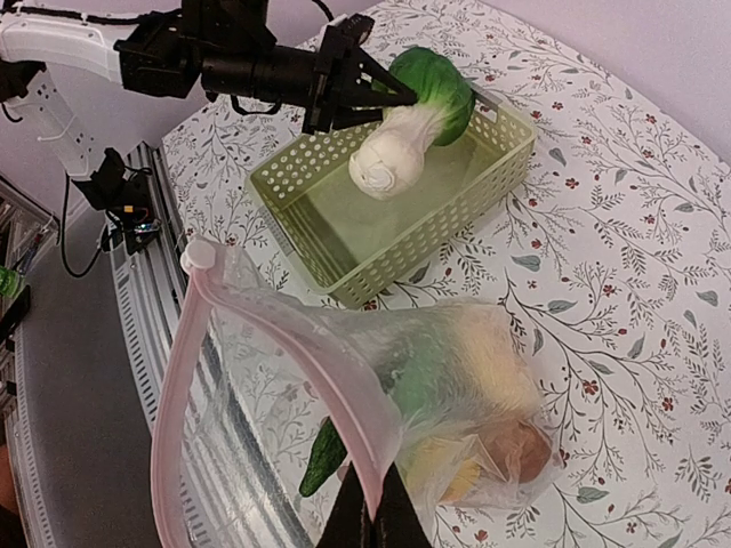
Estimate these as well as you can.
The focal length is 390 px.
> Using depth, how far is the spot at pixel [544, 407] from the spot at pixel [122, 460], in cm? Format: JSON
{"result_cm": 53.7}
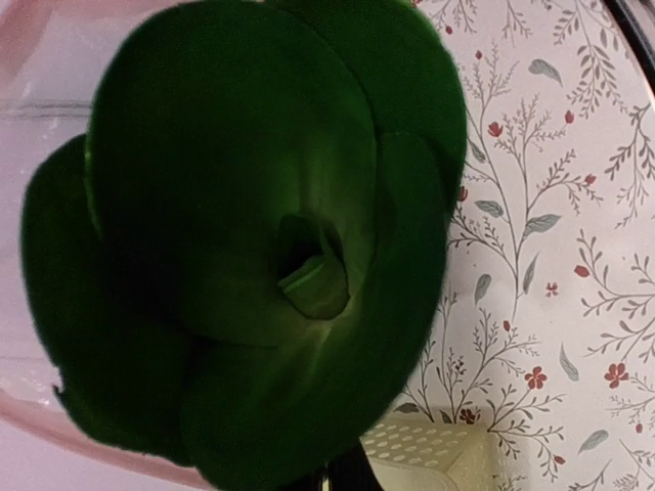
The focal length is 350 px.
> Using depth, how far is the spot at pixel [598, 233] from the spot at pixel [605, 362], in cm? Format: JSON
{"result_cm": 8.9}
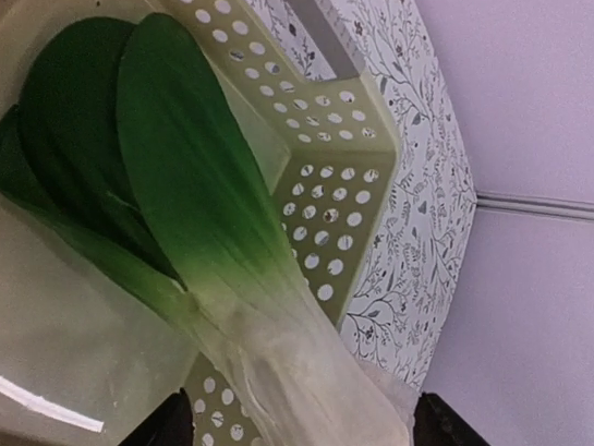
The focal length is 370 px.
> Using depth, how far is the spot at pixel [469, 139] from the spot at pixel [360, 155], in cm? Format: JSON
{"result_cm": 50.8}
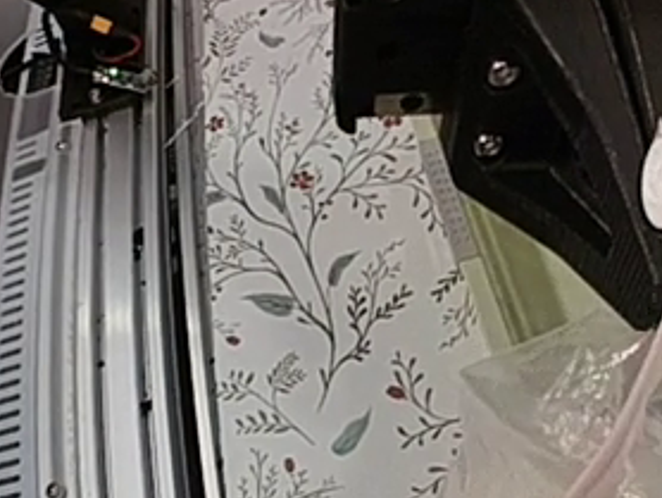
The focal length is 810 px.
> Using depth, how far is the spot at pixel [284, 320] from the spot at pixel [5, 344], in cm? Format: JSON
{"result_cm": 19.3}
